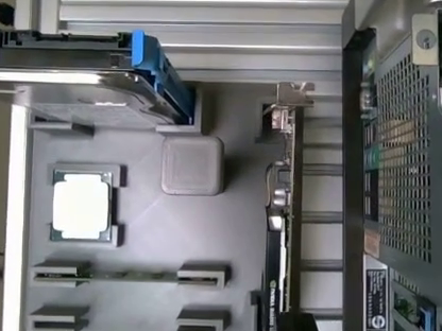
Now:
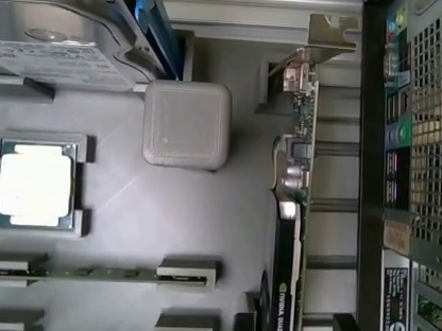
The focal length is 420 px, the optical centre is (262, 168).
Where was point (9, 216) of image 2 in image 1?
[60, 232]
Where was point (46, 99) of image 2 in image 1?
[87, 137]
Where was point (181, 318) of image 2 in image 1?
[198, 312]
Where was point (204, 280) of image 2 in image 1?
[215, 280]
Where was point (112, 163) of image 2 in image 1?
[140, 187]
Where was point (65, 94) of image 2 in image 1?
[102, 132]
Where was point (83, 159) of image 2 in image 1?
[117, 184]
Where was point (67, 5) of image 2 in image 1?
[107, 86]
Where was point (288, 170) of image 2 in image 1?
[276, 191]
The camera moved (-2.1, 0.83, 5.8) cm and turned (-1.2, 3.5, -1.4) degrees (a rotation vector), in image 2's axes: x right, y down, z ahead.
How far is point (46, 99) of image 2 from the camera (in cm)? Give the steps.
Match in image 1: (87, 137)
Lens distortion: small
Without the rotation = (87, 137) rotated by (1.2, -3.5, 1.4) degrees = (57, 122)
Parallax in y = 122 - 99 = 23 px
Pixels from centre = 122 - 168 = -46 px
Depth = (focal length · move down - pixels from centre · move ahead) / parallax = (420 · 0.83 - (-46) · 5.8) / 23 = (348.6 - (-266.8)) / 23 = 615.4 / 23 = 26.8 cm
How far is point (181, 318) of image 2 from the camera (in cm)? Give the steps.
Match in image 1: (198, 312)
Lens distortion: small
Without the rotation = (198, 312) rotated by (1.2, -3.5, 1.4) degrees = (169, 302)
Parallax in y = 302 - 318 = -16 px
Pixels from centre = 302 - 168 = 134 px
Depth = (focal length · move down - pixels from centre · move ahead) / parallax = (420 · 0.83 - 134 · 5.8) / (-16) = (348.6 - 777.2) / (-16) = -428.6 / (-16) = 26.8 cm
